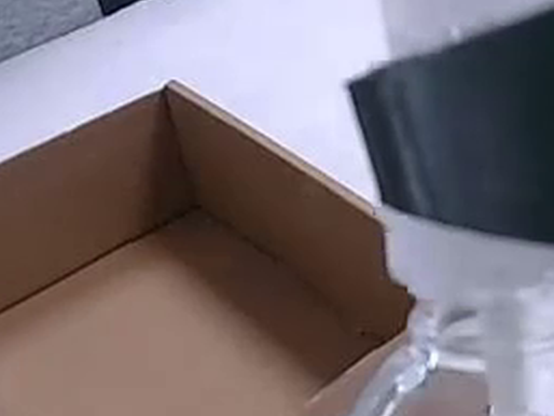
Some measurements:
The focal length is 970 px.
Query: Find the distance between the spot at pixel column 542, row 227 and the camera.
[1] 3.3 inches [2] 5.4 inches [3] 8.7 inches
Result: 1
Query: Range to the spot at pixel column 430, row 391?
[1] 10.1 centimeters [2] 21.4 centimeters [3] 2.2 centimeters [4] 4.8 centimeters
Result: 1
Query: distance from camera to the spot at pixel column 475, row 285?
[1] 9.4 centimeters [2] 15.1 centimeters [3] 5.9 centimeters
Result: 1
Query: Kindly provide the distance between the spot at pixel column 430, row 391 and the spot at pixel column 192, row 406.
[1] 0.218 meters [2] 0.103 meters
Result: 1
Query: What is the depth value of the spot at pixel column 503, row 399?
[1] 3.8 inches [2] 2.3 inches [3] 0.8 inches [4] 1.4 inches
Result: 1
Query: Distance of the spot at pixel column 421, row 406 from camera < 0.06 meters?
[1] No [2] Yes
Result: 1
